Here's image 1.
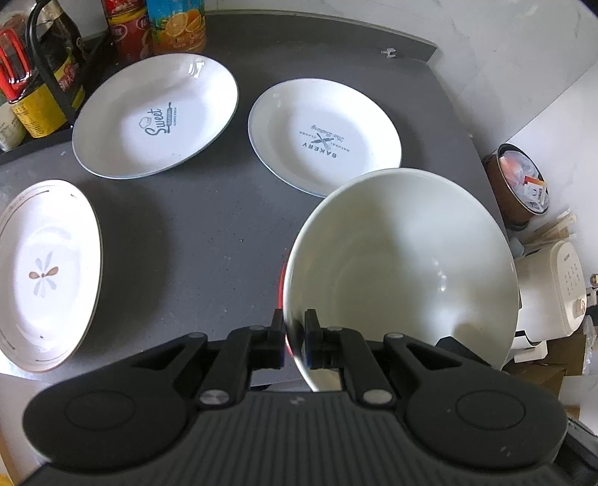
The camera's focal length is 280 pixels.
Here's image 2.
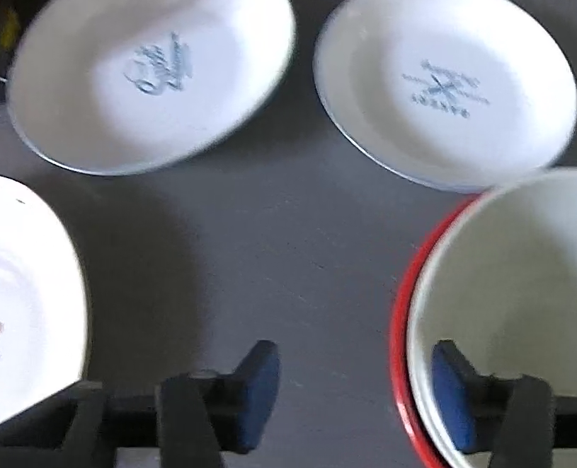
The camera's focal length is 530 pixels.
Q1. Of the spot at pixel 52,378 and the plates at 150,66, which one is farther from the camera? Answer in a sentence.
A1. The plates at 150,66 are deeper.

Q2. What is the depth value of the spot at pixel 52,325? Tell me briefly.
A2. Roughly 0.278 meters from the viewpoint.

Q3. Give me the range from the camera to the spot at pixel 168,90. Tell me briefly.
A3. 0.339 meters from the camera.

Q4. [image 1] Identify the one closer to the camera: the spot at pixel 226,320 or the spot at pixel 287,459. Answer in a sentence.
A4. The spot at pixel 287,459 is the nearer one.

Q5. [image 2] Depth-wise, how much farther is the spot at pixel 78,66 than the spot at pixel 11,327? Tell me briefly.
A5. Around 0.062 meters deeper.

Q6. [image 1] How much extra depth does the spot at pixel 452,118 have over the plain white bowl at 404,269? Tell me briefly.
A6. Approximately 0.189 meters.

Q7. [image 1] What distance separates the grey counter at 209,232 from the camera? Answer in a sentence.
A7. It's 0.251 meters away.

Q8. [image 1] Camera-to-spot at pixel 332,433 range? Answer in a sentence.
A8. I'd say 0.048 meters.

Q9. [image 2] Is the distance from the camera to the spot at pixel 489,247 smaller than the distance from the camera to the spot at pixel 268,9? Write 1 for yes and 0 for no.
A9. 1

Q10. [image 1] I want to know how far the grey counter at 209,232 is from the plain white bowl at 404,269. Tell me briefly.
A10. About 0.173 meters, straight-line.

